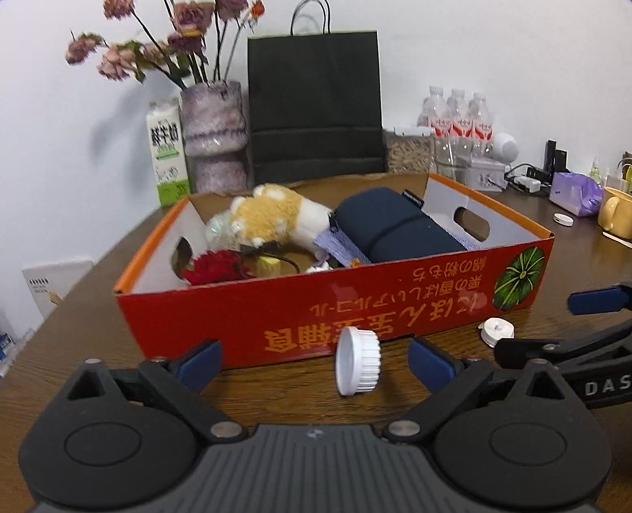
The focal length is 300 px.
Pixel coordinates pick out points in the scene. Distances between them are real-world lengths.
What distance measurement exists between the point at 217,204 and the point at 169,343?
0.747 feet

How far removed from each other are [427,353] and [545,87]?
940 millimetres

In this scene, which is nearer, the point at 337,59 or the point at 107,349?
the point at 107,349

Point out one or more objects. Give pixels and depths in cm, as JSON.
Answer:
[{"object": "navy pouch", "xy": [394, 226], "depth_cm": 24.2}, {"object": "white ribbed cap", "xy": [358, 361], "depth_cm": 15.5}, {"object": "red cardboard box", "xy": [319, 315], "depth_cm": 18.1}, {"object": "plush toy", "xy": [274, 216], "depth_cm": 29.0}]

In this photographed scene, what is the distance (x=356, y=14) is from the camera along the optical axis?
1.734ft

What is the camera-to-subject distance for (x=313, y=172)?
584 mm

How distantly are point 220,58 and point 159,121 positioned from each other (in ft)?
0.648

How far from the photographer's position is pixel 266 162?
57.3 centimetres

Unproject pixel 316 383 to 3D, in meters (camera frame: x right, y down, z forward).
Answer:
(0.001, 0.081, 0.184)

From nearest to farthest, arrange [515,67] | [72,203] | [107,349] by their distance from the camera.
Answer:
[107,349]
[515,67]
[72,203]

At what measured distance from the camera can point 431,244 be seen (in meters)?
0.223

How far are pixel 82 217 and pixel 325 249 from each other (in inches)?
32.38

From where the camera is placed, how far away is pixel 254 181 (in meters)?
0.585

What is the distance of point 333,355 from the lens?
0.204 m

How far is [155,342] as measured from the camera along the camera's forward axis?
172 millimetres

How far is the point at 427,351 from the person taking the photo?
0.122 meters

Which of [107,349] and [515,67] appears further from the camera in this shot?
[515,67]

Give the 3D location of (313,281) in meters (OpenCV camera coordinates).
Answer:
(-0.001, 0.014, 0.168)
